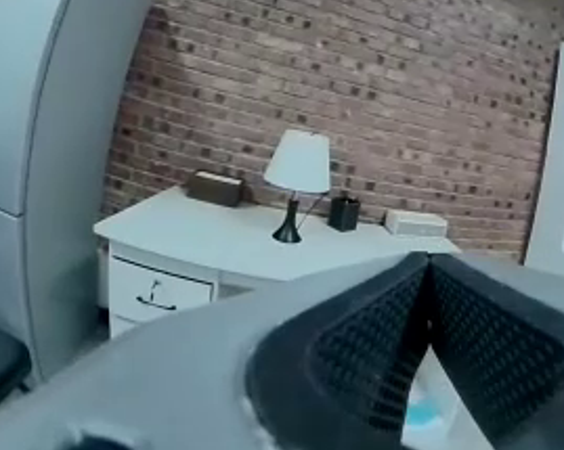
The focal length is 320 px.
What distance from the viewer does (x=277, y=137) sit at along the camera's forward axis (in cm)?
138.7

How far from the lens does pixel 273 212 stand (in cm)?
141.7

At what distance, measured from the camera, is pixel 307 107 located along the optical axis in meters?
1.337

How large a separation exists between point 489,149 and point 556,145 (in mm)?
383

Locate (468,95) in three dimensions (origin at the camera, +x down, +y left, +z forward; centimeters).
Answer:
(-60.0, -88.1, 125.9)

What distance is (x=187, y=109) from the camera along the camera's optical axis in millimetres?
1376

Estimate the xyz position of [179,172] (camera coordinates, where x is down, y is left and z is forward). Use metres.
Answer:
(-0.205, 0.447, 1.462)

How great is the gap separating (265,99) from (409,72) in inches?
26.53

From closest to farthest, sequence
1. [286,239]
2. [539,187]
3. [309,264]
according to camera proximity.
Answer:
[309,264]
[286,239]
[539,187]

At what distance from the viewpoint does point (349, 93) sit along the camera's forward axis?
51.26 inches

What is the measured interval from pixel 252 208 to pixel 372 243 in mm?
512

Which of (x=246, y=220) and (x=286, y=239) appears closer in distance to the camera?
(x=286, y=239)

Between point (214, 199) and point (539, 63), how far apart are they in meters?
1.794

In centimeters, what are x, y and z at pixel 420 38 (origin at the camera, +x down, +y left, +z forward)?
(-85.0, -59.4, 118.9)

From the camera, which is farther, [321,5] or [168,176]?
[168,176]

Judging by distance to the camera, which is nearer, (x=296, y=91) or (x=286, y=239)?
(x=286, y=239)

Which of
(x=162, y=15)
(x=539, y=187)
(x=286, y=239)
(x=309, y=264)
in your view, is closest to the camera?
(x=309, y=264)

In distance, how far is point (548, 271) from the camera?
50.29 inches

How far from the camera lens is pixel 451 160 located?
53.93 inches

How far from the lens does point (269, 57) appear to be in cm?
128.0

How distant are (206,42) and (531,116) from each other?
1.699 m

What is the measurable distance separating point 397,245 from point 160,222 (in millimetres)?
825

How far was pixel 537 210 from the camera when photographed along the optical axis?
4.425ft
